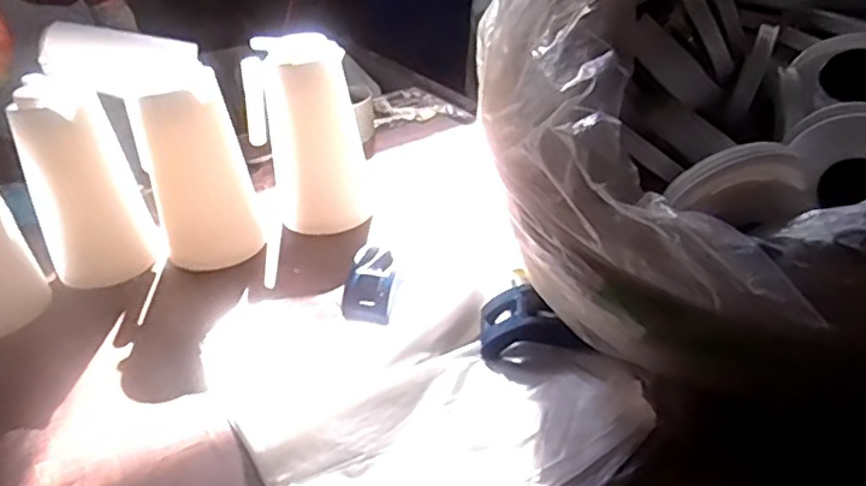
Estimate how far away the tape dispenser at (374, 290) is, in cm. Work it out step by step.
Edges: (381, 247), (362, 322)
Physical size ≈ 9.0 cm
Size in the image = sqrt((381 - 362)^2 + (322 - 247)^2) = 77 px
Focal length ≈ 720 px
Distance = focal length * physical size / size in the image = 720 * 9.0 / 77 = 84.2 cm
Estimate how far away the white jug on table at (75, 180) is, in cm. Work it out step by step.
Edges: (39, 73), (110, 286)
Physical size ≈ 27.7 cm
Size in the image = sqrt((110 - 39)^2 + (286 - 73)^2) = 225 px
Distance = focal length * physical size / size in the image = 720 * 27.7 / 225 = 88.6 cm
